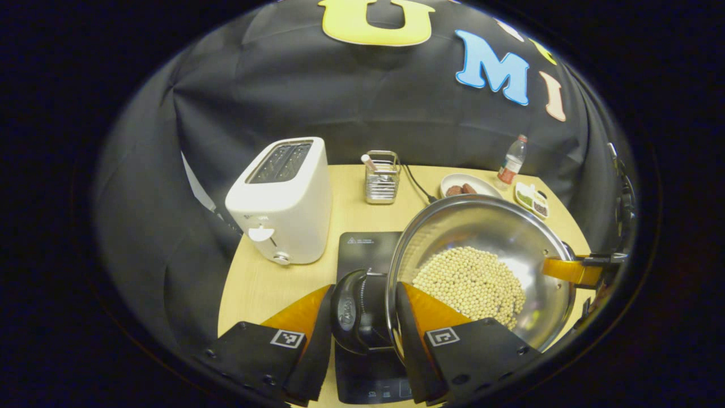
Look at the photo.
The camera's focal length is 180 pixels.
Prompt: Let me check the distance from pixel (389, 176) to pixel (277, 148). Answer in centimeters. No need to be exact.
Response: 27 cm

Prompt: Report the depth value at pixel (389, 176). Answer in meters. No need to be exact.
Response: 0.42 m

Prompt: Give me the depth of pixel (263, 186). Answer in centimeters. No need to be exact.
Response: 24 cm

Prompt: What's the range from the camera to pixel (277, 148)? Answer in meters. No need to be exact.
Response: 0.36 m

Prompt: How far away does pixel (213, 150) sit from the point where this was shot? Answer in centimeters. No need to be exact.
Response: 48 cm

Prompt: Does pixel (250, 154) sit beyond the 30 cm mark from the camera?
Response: yes

